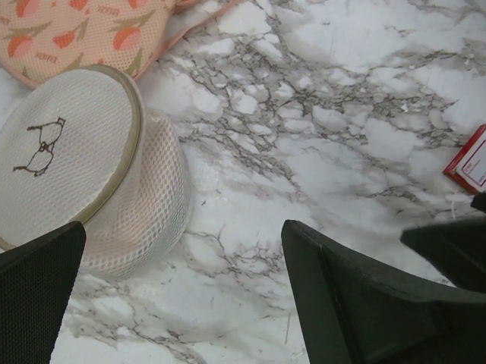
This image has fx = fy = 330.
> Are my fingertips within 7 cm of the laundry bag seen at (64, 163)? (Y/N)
N
